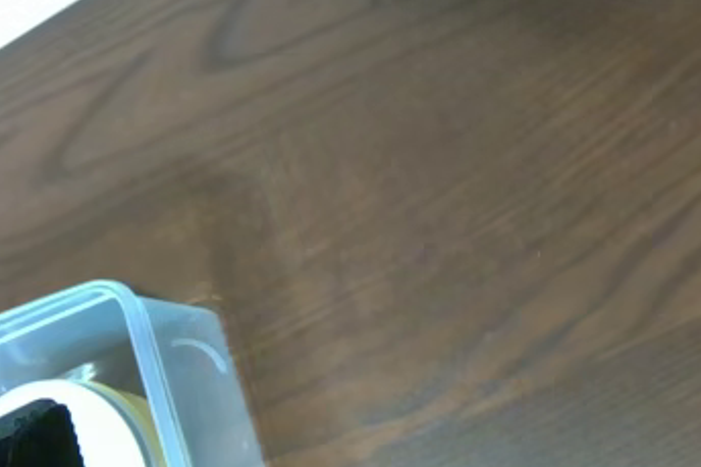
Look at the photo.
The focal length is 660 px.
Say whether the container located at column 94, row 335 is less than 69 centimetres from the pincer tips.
Yes.
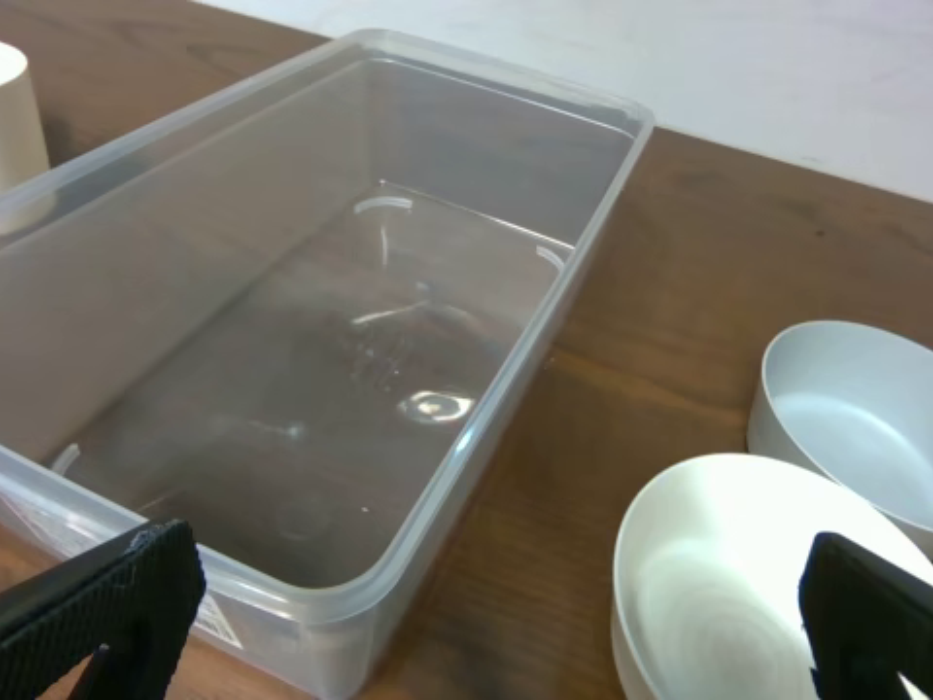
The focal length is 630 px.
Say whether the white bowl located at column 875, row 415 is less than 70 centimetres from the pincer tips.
Yes.
